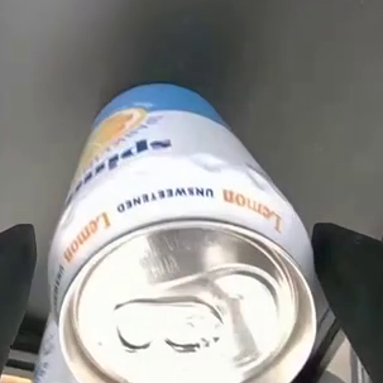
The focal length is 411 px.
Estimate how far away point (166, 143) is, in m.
0.11
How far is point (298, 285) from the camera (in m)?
0.09
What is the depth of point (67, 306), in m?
0.09
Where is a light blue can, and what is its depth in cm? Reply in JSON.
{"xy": [162, 256], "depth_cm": 8.7}
